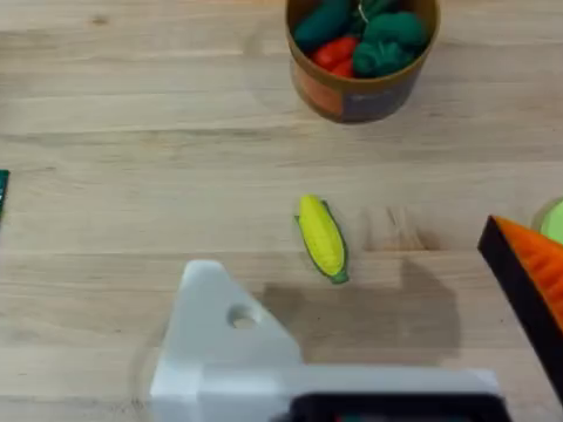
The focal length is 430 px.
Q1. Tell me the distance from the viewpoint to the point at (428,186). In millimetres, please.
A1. 440 millimetres

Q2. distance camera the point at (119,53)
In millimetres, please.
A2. 510 millimetres

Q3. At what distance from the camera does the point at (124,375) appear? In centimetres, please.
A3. 41.6 centimetres

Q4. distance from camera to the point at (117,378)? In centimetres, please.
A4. 41.5 centimetres

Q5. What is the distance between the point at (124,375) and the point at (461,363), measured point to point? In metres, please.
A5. 0.322 metres

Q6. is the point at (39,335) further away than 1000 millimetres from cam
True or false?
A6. false

